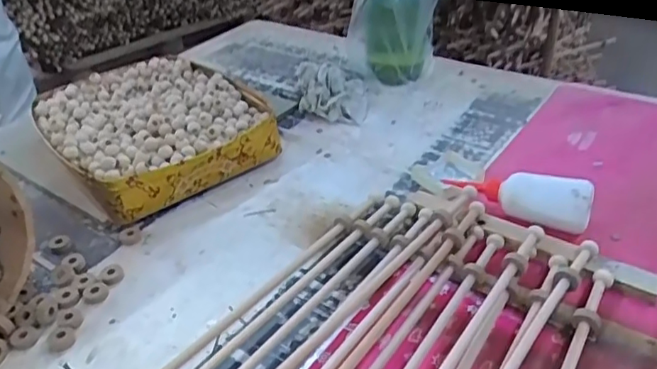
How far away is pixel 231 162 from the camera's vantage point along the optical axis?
0.78 meters

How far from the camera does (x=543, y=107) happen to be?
930 mm

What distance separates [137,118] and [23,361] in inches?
14.95

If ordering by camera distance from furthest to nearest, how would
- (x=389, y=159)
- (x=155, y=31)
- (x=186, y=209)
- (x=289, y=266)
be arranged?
(x=155, y=31) > (x=389, y=159) > (x=186, y=209) > (x=289, y=266)

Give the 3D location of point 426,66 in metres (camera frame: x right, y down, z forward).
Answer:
(0.186, -0.225, 1.072)

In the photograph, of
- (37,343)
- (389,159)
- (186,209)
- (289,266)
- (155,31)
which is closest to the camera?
(37,343)

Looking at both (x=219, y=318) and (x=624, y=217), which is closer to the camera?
(x=219, y=318)

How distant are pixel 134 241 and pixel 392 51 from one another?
56.7cm

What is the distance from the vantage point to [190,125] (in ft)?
2.60

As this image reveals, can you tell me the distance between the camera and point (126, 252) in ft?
2.25

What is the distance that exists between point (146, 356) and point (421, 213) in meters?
0.35

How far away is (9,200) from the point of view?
1.960 ft

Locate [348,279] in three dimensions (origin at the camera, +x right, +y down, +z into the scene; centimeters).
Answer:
(2.2, 10.5, 62.2)

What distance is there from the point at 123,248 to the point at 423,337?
0.38 meters

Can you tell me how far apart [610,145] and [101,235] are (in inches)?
27.88

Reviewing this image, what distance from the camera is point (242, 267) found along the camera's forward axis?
0.65 meters

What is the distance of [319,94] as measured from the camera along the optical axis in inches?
37.00

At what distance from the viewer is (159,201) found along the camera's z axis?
0.73 metres

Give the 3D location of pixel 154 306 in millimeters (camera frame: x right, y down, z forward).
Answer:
(-189, 132, 611)

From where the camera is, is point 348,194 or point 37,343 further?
point 348,194

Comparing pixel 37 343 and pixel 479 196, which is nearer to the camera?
pixel 37 343

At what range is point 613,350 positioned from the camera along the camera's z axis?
20.50 inches

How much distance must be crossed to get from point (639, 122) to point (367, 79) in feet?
1.49
